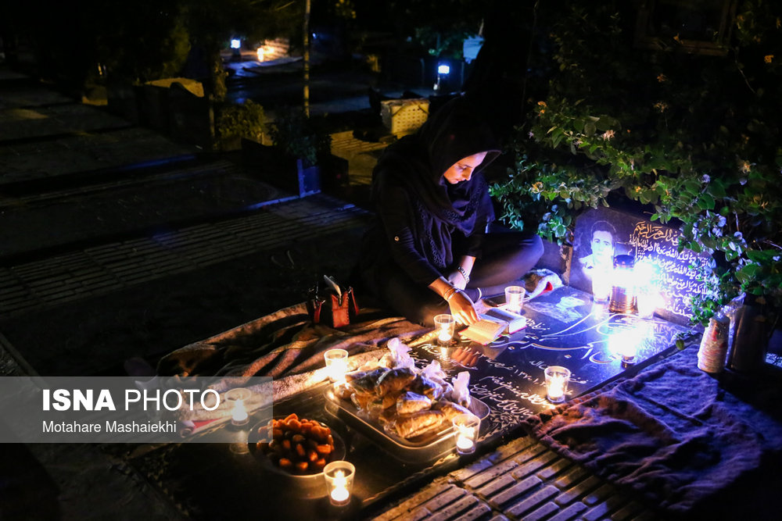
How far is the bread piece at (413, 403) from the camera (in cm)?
367.2
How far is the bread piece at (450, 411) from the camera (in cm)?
373.8
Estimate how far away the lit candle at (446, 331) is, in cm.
466.4
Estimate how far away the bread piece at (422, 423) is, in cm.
363.1
